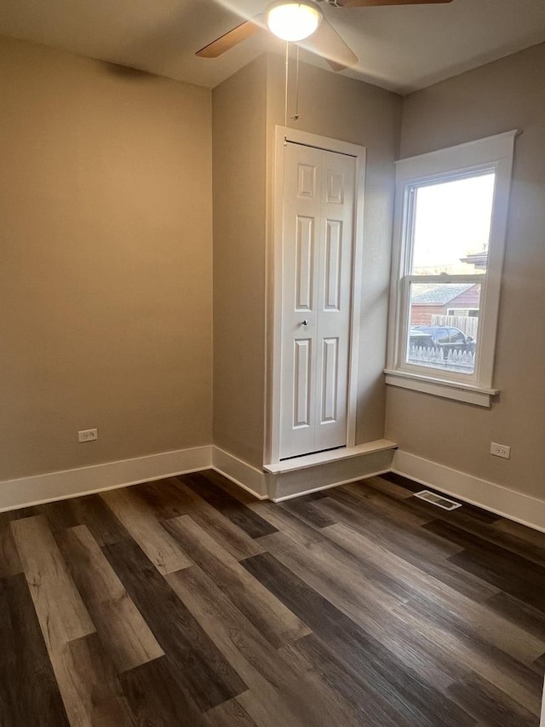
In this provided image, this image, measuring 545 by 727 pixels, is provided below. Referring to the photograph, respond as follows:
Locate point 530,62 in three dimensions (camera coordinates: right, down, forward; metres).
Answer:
(1.48, -1.72, 2.71)

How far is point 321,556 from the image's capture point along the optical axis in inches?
99.0

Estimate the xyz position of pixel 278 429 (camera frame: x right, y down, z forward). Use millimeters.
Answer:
(43, 439, 3186)

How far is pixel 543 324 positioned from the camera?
276cm

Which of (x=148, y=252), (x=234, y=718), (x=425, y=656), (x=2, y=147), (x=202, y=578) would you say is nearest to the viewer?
(x=234, y=718)

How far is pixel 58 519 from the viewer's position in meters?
2.86

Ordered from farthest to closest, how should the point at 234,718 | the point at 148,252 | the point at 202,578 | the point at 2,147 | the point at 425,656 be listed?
the point at 148,252 > the point at 2,147 > the point at 202,578 > the point at 425,656 > the point at 234,718

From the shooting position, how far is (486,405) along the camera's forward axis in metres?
3.06

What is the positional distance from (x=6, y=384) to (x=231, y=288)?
156 centimetres

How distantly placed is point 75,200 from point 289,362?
1.70m

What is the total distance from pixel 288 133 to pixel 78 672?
294 centimetres

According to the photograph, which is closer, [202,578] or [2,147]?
[202,578]

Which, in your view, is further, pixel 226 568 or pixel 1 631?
pixel 226 568

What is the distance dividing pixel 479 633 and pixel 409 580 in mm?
407

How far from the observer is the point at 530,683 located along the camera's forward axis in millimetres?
1723

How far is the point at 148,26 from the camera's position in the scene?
8.39 ft

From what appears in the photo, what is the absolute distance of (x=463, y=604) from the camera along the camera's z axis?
7.09 ft

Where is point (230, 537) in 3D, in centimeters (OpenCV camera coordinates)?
(-24, 99, 270)

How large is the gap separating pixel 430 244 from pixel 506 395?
3.89ft

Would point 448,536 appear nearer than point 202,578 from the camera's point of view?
No

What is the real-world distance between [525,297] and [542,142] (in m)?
0.87

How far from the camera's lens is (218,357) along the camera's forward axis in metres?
3.60

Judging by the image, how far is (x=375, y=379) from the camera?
3.69 metres
